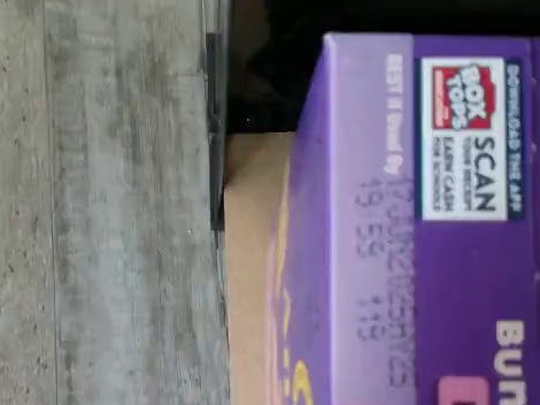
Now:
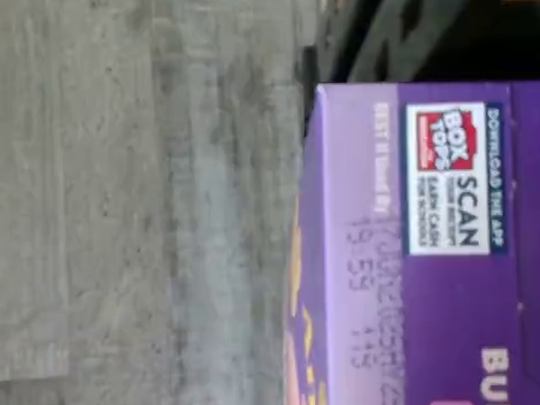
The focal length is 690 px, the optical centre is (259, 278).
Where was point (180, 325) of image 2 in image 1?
[70, 336]
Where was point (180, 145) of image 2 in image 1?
[74, 139]
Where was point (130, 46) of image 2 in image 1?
[19, 32]
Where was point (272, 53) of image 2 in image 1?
[177, 41]
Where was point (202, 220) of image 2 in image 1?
[97, 221]
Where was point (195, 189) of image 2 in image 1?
[90, 187]
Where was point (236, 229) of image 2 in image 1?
[134, 231]
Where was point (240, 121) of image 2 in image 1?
[140, 114]
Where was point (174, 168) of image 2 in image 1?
[65, 164]
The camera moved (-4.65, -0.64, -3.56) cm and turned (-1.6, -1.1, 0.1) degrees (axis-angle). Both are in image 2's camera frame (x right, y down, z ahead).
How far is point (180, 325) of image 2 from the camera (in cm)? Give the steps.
Match in image 1: (70, 336)
Lens distortion: small
Corrected for the turn = (70, 336) rotated by (1.6, 1.1, -0.1) degrees = (85, 317)
Disparity in x = 85 - 180 = -95 px
Pixels from centre = 85 - 259 = -174 px
Depth = (focal length · move right - pixels from centre · move ahead) / disparity = (690 · (-4.65) - (-174) · (-3.56)) / (-95) = (-3208.5 - 619.44) / (-95) = -3827.94 / (-95) = 40.3 cm
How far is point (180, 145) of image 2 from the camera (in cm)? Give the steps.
Match in image 1: (74, 139)
Lens distortion: small
Corrected for the turn = (74, 139) rotated by (1.6, 1.1, -0.1) degrees = (87, 120)
Disparity in x = 87 - 180 = -93 px
Pixels from centre = 87 - 259 = -172 px
Depth = (focal length · move right - pixels from centre · move ahead) / disparity = (690 · (-4.65) - (-172) · (-3.56)) / (-93) = (-3208.5 - 612.32) / (-93) = -3820.82 / (-93) = 41.1 cm
